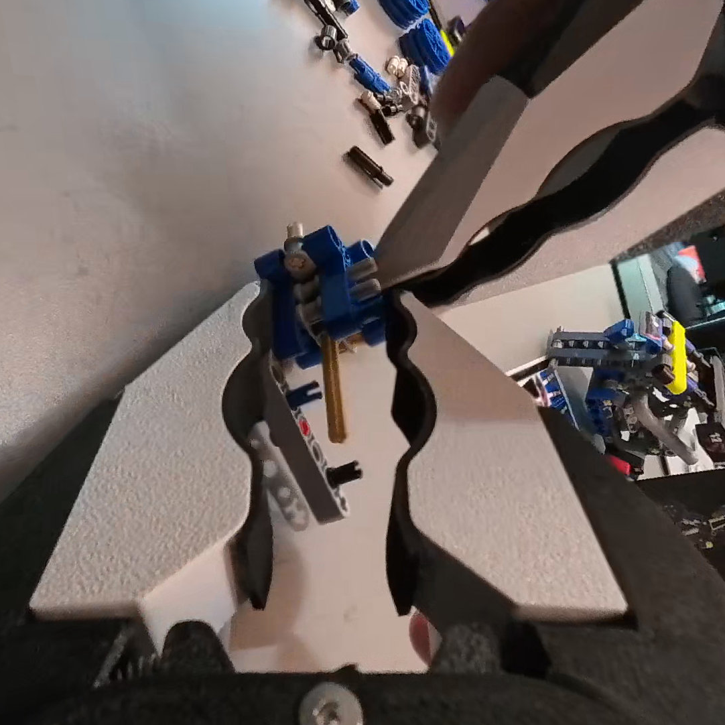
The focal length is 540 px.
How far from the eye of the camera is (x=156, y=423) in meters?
0.087

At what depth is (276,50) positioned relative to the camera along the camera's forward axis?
0.678ft

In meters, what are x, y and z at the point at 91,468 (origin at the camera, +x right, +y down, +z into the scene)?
(-0.041, 0.016, 0.078)

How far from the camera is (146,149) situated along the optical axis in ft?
0.478

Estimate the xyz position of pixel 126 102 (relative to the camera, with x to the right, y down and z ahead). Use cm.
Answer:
(-6.7, -7.3, 14.4)

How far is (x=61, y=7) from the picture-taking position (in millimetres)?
137

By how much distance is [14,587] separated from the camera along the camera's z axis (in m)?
0.063

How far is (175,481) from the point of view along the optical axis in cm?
7.7

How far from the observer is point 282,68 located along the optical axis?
20.7 cm

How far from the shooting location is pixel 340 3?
0.821 ft

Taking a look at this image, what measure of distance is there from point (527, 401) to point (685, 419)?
28.2 centimetres

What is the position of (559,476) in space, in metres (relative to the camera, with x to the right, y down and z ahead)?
(0.028, 0.016, 0.082)

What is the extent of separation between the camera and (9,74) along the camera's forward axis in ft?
0.396
